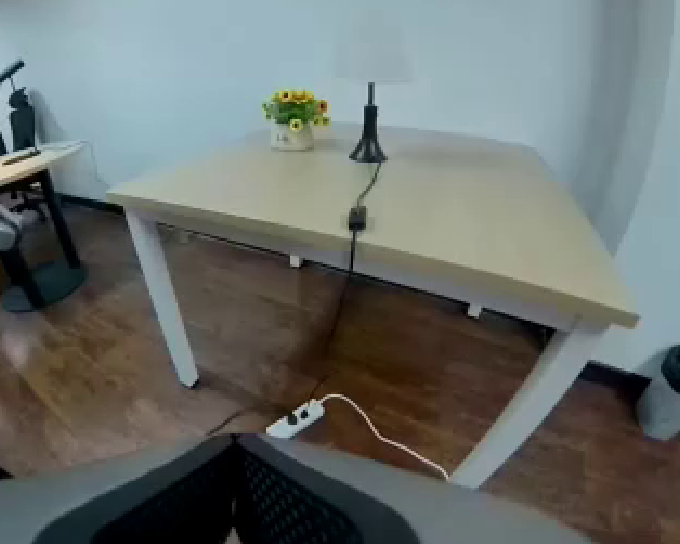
Input: How much depth separates the lamp @ (369, 146) from pixel (157, 159)?
A: 142 cm
B: 88 cm
Output: B
Input: How far does the camera sit from pixel (334, 126)?
A: 28 cm
B: 122 cm
C: 13 cm
D: 58 cm
Output: B
Input: From the camera's point of view, is pixel (284, 350) or pixel (122, 280) farther away?
A: pixel (284, 350)
B: pixel (122, 280)
Output: B
Input: How far from the camera would you say pixel (146, 63) is?
A: 239 cm
B: 136 cm
C: 78 cm
D: 44 cm
Output: B
Input: Need the farther of pixel (497, 215) and pixel (98, 397) from the camera.
A: pixel (497, 215)
B: pixel (98, 397)
Output: B
Input: distance the lamp @ (369, 146) and pixel (157, 159)
A: 149 cm
B: 69 cm
Output: A
